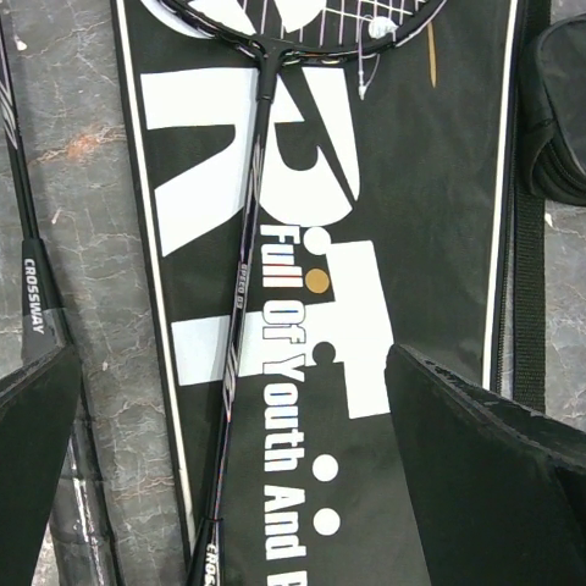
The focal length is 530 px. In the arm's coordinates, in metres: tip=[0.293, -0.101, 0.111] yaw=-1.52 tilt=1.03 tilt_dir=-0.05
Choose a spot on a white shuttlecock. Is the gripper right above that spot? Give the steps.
White shuttlecock: at (380, 27)
Spot straight below the gripper: (201, 364)
Error right in the picture ~ 0.089 m
Error up in the picture ~ 0.169 m
Picture right, in the arm's axes = (cos(yaw), sin(yaw)) = (cos(-1.52), sin(-1.52)) = (0.051, -0.999)
Picture up, in the arm's axes = (-sin(yaw), cos(yaw)) = (0.999, 0.051)
Move = error right * picture right + error up * picture up = 0.089 * (0.051, -0.999) + 0.169 * (0.999, 0.051) = (0.173, -0.080) m
Target = tip + move = (0.293, -0.101) + (0.173, -0.080) = (0.466, -0.181) m
Length of the move = sqrt(0.173**2 + (-0.080)**2) = 0.191 m
Lined up (within 0.02 m)? 0.191 >= 0.02, so no
